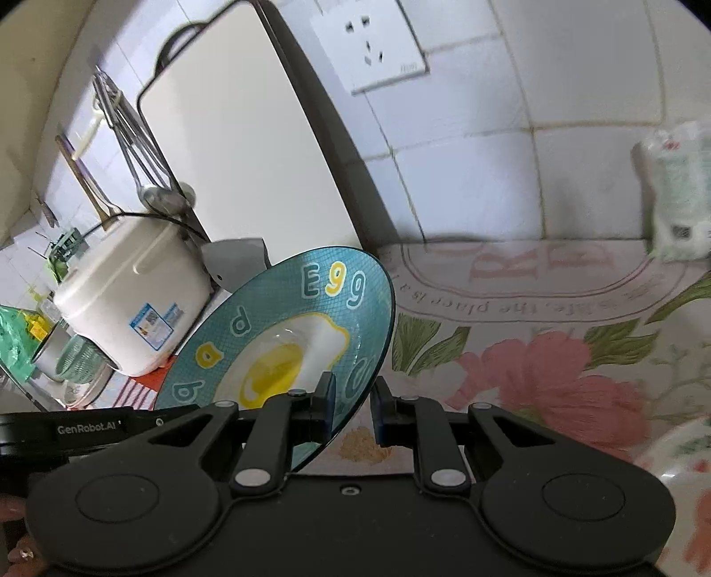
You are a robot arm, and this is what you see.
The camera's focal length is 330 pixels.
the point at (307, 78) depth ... 281mm
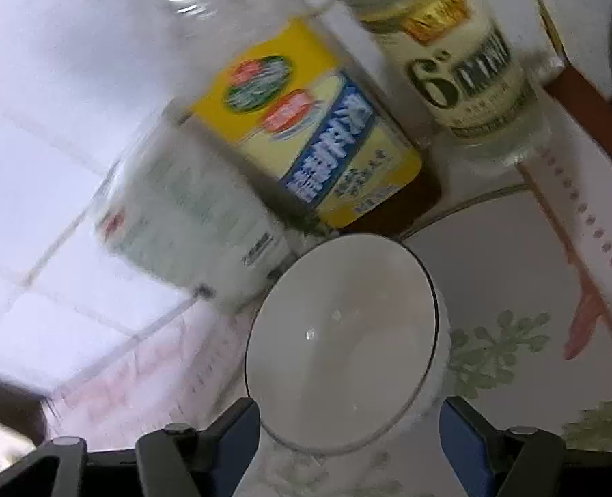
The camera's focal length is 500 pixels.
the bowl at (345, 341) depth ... 288mm
